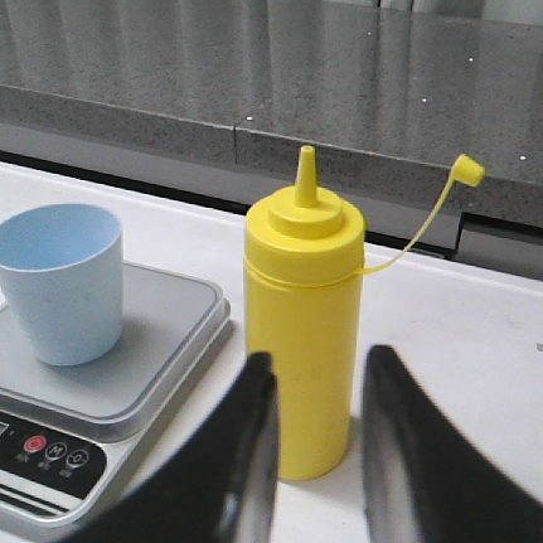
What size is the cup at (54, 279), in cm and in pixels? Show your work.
Actual span ≈ 10.0 cm
Opposite edges: (53, 204), (56, 364)
Span in the image = √((56 - 53)² + (364 - 204)²) = 160 px
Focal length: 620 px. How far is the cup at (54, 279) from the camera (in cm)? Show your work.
Distance = focal length · actual span / span in the image = 620 · 10.0 / 160 = 38.8 cm
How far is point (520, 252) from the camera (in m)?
0.564
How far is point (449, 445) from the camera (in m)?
0.080
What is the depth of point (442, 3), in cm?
108.3
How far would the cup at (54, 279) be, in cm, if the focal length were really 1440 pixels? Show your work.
Distance = focal length · actual span / span in the image = 1440 · 10.0 / 160 = 90.0 cm
